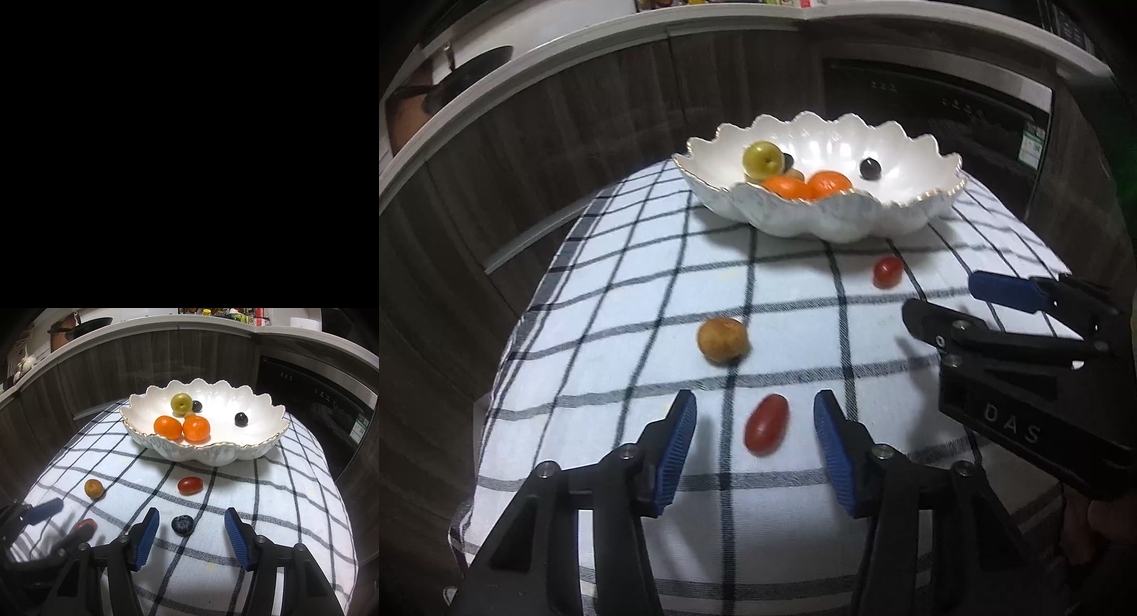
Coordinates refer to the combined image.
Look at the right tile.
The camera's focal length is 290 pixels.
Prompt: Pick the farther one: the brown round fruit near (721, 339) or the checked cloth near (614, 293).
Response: The checked cloth

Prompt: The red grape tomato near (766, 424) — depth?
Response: 12.4 cm

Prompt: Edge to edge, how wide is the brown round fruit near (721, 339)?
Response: 2.8 cm

